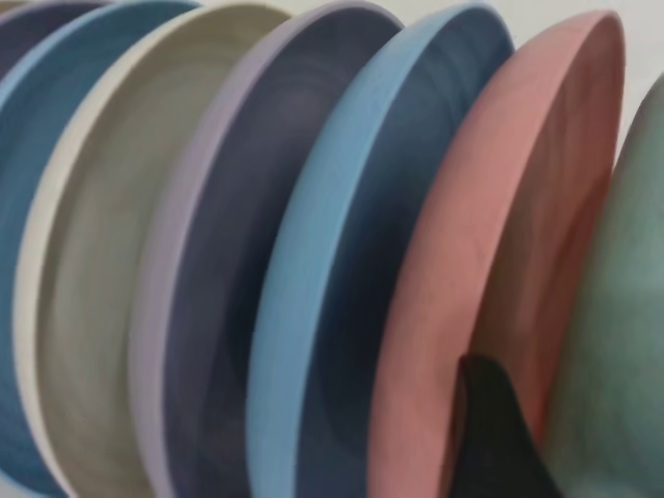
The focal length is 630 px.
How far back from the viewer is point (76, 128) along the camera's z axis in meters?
0.175

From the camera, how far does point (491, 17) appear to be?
7.94 inches

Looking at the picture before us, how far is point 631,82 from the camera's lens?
30.8 centimetres

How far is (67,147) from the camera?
174 millimetres

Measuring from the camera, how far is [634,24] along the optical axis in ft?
1.018

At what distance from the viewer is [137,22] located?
223 millimetres

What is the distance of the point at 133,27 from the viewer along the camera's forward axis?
222mm

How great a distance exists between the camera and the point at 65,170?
6.77 inches

